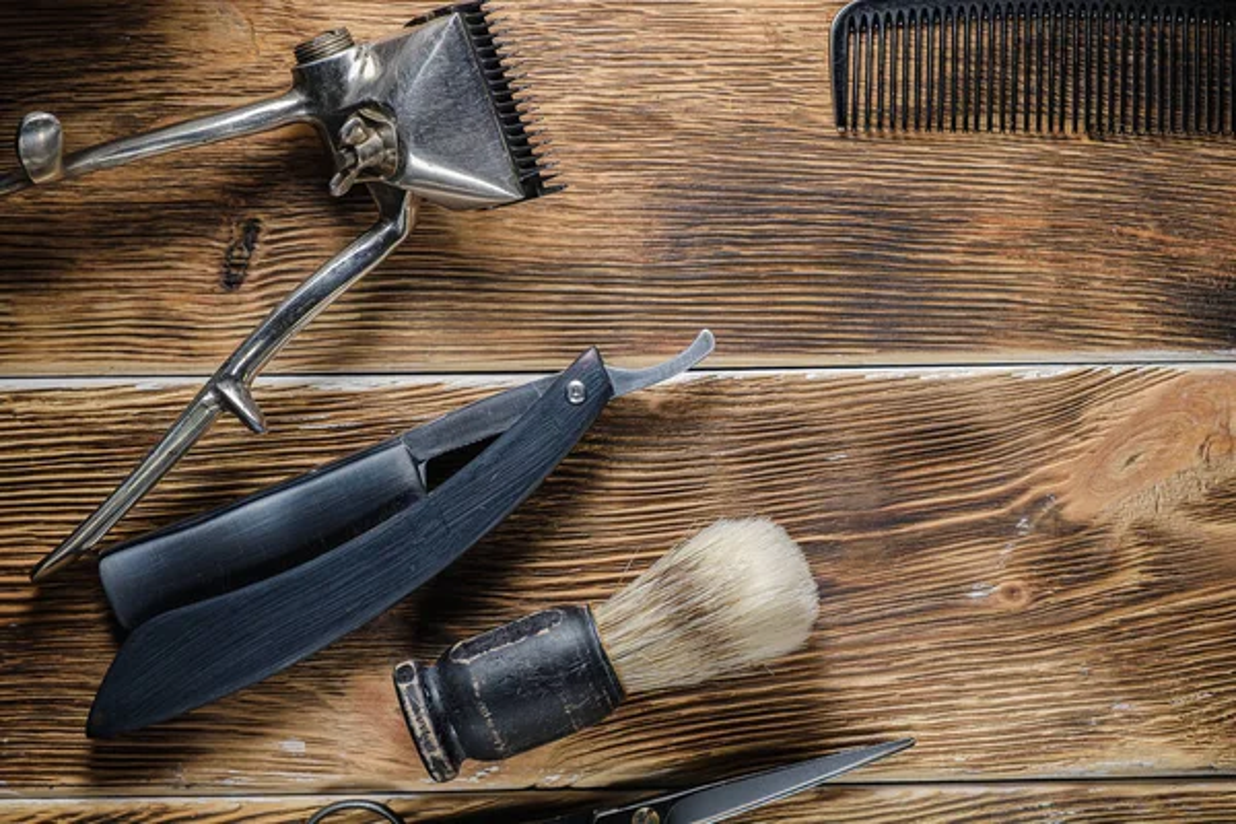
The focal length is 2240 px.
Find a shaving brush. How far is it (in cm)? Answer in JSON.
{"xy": [610, 647], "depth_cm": 50.6}
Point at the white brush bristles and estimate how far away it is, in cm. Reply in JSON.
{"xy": [711, 608], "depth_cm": 50.4}
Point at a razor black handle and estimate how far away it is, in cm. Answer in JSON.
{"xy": [342, 573], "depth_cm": 50.3}
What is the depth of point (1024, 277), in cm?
53.6
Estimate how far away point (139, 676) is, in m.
0.50
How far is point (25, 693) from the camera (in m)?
0.53
